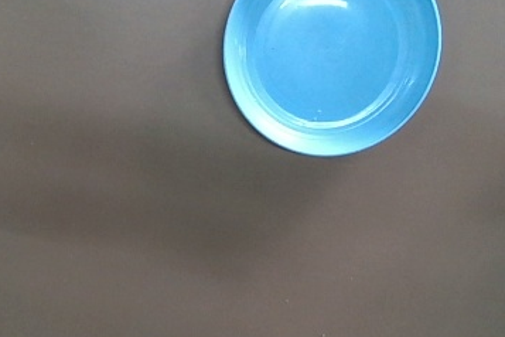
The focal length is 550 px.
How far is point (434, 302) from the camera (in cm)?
60.1
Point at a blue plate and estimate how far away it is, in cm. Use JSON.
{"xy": [334, 34], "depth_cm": 51.3}
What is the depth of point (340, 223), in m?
0.57
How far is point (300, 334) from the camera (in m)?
0.61
